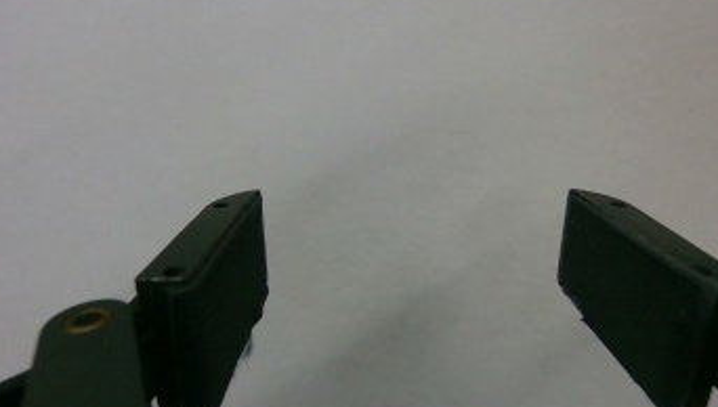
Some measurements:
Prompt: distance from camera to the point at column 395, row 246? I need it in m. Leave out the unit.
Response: 0.156

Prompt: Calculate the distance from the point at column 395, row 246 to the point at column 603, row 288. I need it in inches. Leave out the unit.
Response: 3.0

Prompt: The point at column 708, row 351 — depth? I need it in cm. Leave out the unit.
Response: 6.7

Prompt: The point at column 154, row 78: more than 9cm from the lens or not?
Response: Yes

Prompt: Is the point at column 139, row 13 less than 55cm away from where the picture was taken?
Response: Yes

